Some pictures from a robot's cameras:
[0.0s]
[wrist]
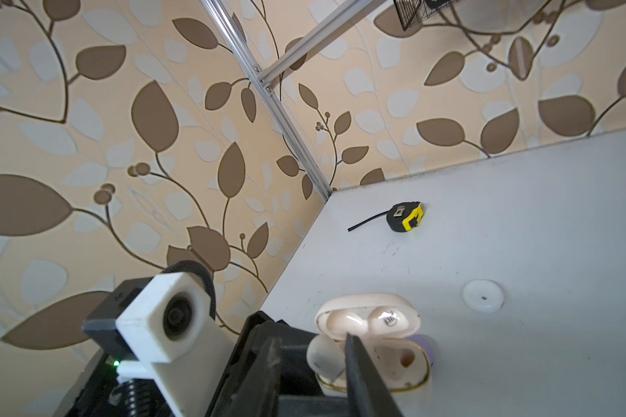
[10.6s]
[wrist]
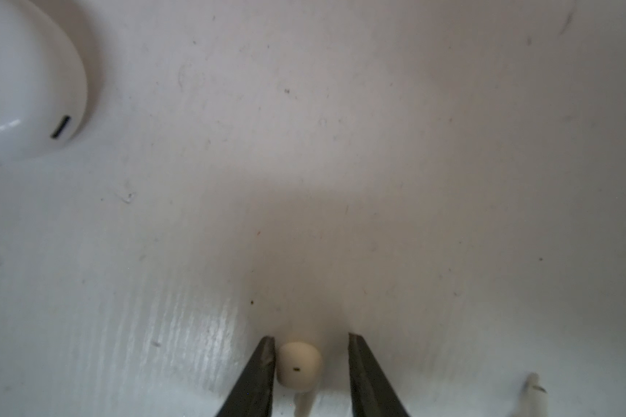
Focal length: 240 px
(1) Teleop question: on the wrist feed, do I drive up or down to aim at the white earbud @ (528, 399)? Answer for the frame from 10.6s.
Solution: down
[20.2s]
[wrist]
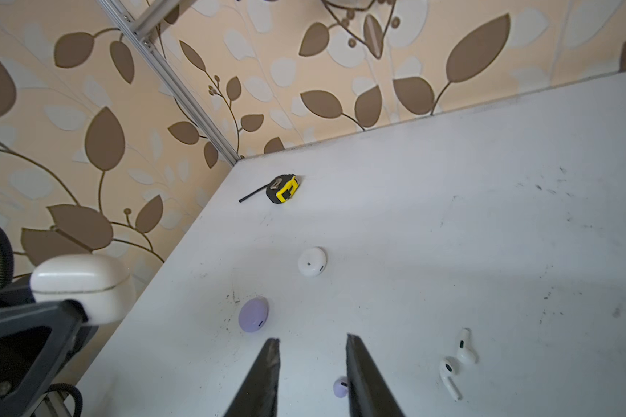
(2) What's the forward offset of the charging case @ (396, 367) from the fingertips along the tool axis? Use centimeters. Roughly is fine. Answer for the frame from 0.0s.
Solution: 1
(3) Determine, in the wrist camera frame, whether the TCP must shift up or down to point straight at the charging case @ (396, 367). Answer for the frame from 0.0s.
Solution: down
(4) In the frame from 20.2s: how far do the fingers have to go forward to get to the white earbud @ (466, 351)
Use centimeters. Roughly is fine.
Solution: 10
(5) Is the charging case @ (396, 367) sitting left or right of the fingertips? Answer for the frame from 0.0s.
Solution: right
